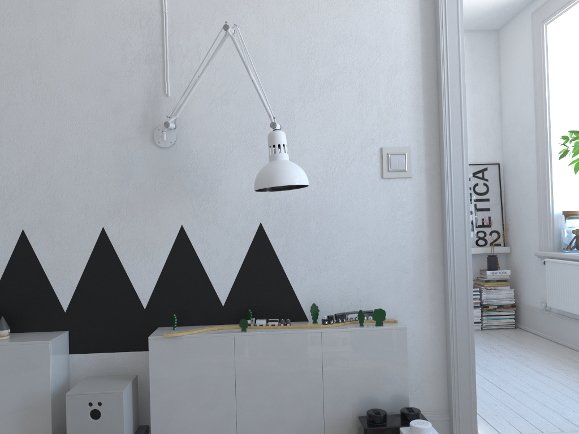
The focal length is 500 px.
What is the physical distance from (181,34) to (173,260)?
36.4 inches

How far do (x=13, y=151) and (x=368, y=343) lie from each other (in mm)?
1594

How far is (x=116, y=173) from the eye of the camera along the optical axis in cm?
203

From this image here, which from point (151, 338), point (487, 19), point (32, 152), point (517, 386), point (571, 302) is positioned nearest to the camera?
point (151, 338)

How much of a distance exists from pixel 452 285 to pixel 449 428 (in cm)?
59

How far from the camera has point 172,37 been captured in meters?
2.05

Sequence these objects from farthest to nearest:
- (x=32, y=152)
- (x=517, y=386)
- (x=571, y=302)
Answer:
1. (x=571, y=302)
2. (x=517, y=386)
3. (x=32, y=152)

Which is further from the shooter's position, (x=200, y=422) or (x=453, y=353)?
(x=453, y=353)

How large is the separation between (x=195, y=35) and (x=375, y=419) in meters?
1.64

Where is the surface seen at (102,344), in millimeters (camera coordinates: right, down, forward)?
(-754, 496, 2016)

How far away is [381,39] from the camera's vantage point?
209cm

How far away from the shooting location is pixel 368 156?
2.08 meters

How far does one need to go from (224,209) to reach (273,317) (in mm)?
486

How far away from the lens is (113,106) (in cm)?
203

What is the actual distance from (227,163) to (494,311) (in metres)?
3.59

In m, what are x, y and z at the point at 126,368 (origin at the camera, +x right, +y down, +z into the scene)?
(-0.66, 0.59, 2.02)

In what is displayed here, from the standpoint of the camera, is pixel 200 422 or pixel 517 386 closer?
pixel 200 422

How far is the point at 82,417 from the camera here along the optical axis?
5.76ft

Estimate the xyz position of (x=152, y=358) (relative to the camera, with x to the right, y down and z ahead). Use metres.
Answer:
(-0.50, 0.51, 1.85)

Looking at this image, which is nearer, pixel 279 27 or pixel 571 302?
pixel 279 27

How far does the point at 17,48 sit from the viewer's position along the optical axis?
2.01m

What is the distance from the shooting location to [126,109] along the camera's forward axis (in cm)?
203

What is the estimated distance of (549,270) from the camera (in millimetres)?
4107
